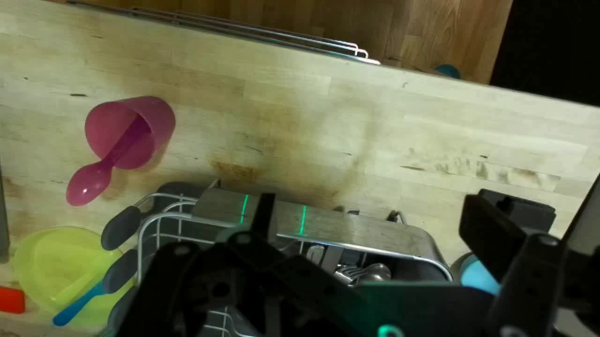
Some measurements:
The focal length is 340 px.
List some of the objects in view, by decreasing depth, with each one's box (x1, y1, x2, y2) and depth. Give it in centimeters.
1. teal object: [435, 64, 461, 79], 124.3 cm
2. red plastic object: [0, 286, 25, 314], 58.3 cm
3. teal object: [52, 278, 106, 326], 55.9 cm
4. yellow-green plastic plate: [13, 227, 134, 326], 55.5 cm
5. black plastic part: [479, 189, 556, 233], 45.2 cm
6. metal dish rack: [133, 180, 452, 337], 44.7 cm
7. metal spoon: [357, 263, 391, 284], 43.6 cm
8. black plastic part: [103, 249, 137, 294], 40.4 cm
9. blue utensil: [52, 249, 137, 326], 40.3 cm
10. pink plastic cup: [85, 96, 175, 169], 38.2 cm
11. black plastic part: [101, 205, 142, 250], 38.0 cm
12. pink spoon: [66, 115, 150, 206], 35.7 cm

